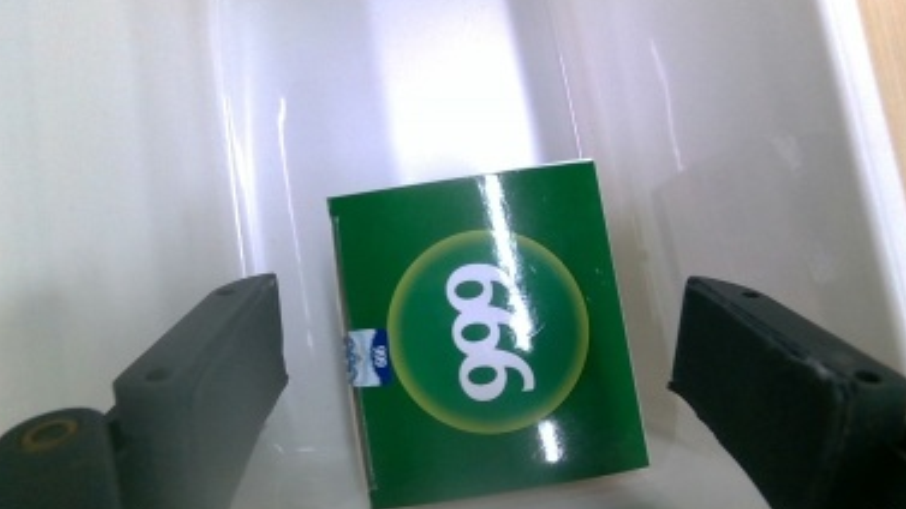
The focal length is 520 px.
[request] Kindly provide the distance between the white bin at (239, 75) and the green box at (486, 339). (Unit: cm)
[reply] The green box at (486, 339) lies at a distance from the white bin at (239, 75) of about 17cm.
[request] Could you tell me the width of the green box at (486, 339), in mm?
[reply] In reality, the green box at (486, 339) is 78mm wide.
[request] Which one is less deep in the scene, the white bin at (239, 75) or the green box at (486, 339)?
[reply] The white bin at (239, 75) and the green box at (486, 339) differ in depth, and the closer of them is the green box.
